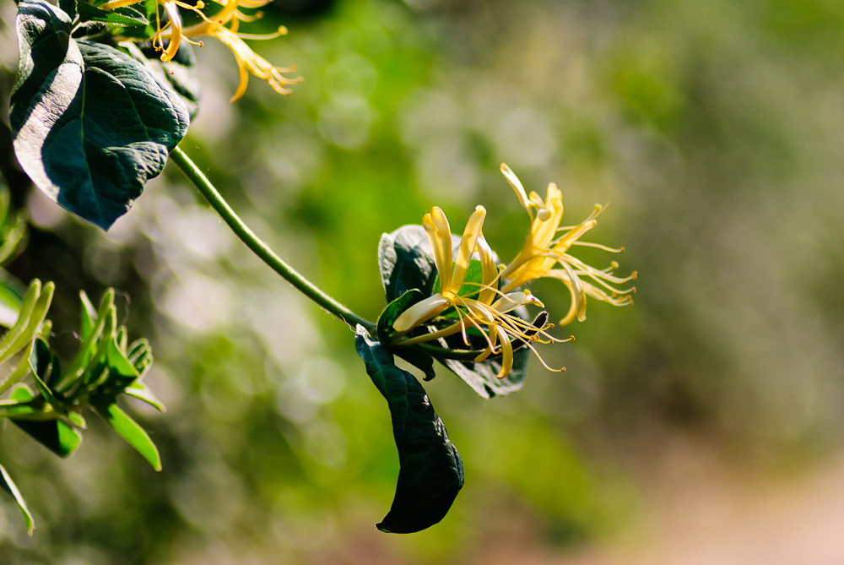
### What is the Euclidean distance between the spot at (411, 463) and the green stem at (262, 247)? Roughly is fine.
~55 mm.

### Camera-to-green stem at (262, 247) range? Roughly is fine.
~230 mm.

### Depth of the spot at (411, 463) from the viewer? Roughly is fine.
~225 mm.

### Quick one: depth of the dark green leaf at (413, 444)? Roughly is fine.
~227 mm.

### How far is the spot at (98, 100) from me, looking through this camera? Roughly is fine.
~213 mm.

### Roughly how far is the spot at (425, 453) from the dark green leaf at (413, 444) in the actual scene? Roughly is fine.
~3 mm.

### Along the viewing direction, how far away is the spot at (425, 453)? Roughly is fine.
~227 mm.

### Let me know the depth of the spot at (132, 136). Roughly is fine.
~209 mm.

